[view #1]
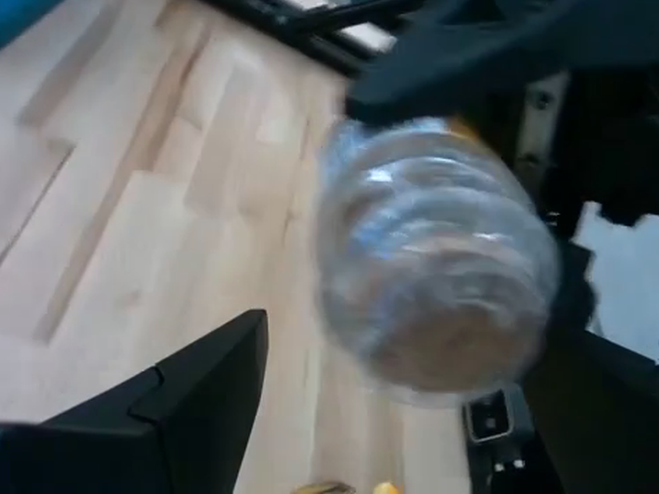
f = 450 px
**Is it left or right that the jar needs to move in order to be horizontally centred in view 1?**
left

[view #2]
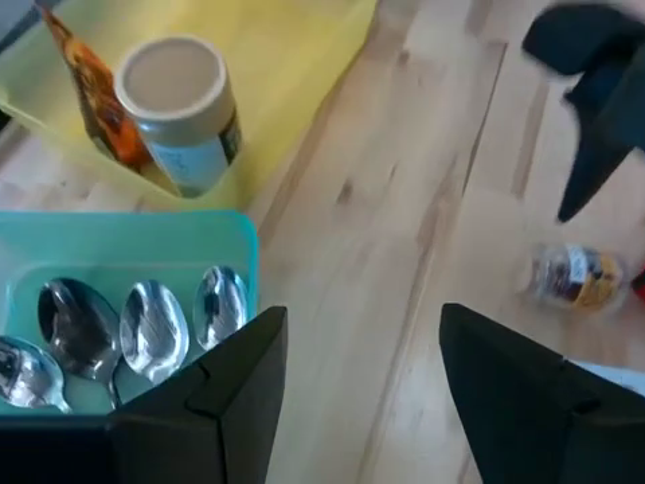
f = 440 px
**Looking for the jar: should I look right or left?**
left

